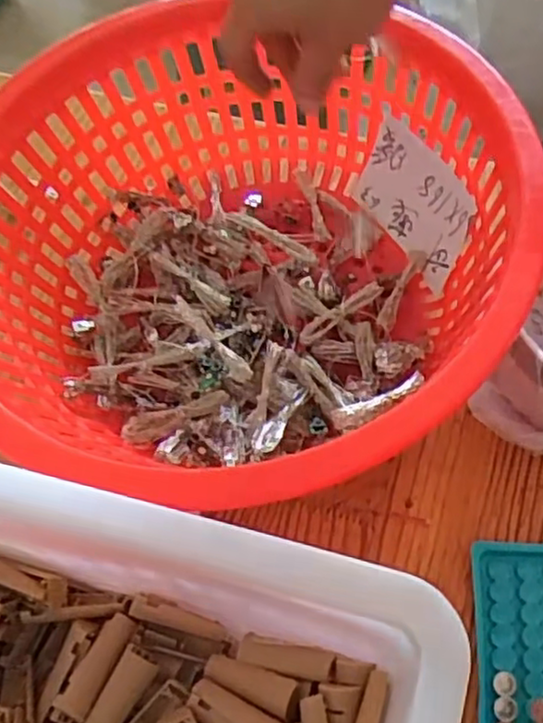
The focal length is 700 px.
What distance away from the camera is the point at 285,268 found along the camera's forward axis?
46.2 cm

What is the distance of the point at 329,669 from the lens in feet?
1.092

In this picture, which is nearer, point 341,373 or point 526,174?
point 526,174

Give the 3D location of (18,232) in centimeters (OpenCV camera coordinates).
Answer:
(-15.0, -7.7, 44.3)

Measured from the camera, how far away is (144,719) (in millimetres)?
342

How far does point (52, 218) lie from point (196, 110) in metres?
0.124

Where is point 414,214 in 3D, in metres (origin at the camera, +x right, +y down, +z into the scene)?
(0.096, -0.098, 0.459)

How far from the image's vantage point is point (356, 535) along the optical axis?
0.398m

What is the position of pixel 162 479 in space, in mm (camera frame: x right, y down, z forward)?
(-46, 51, 308)

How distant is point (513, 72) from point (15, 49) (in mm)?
1117

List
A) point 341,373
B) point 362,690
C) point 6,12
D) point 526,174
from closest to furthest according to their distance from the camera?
point 362,690 < point 526,174 < point 341,373 < point 6,12

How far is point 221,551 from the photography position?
281 millimetres

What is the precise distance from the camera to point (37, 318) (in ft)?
1.455

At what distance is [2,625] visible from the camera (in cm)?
36.0

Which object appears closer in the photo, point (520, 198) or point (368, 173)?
point (520, 198)

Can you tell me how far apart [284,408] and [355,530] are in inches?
3.23

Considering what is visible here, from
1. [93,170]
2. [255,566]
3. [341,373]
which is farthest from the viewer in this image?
[93,170]

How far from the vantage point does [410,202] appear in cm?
46.0

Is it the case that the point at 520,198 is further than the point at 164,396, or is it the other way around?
the point at 164,396

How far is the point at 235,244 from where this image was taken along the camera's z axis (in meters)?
0.463

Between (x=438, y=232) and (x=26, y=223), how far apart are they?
25.5 cm

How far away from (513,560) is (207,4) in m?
0.383

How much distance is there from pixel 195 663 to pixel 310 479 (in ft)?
0.432
